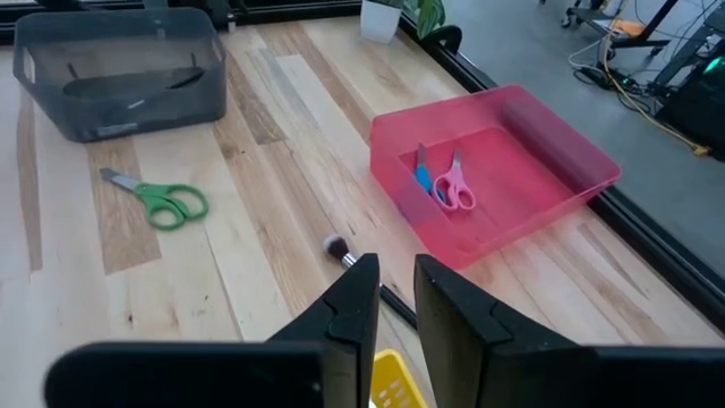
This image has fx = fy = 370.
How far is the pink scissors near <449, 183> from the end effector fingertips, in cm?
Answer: around 36.3 cm
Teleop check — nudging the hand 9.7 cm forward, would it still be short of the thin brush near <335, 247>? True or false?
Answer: true
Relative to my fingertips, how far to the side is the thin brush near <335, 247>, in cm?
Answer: 3.7 cm to the left
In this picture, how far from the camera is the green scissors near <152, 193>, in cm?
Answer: around 37.9 cm
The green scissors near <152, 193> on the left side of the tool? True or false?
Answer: true
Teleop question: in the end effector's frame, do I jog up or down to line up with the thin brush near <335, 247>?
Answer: down
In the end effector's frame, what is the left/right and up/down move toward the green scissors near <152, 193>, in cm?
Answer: 22.9 cm to the left; 6.5 cm down
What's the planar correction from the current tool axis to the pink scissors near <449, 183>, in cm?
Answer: 9.6 cm to the right; 7.8 cm down
